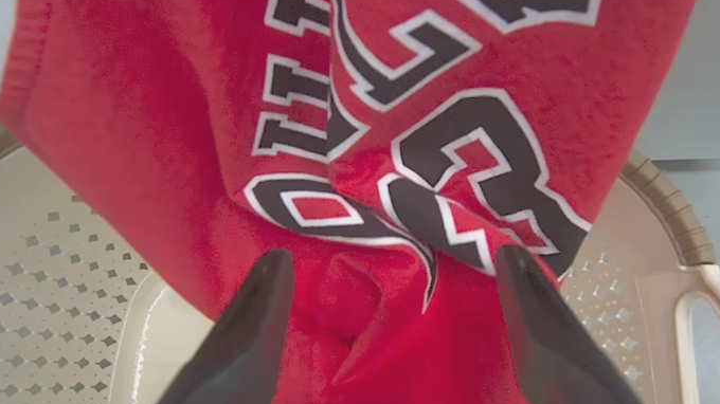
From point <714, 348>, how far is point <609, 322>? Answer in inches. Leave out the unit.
6.8
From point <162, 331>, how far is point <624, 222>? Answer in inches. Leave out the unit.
8.5
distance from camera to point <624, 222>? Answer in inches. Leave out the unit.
7.0
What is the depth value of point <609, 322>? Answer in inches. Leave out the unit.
7.4
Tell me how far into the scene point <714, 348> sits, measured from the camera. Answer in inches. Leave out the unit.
11.8
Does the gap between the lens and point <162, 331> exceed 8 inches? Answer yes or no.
yes
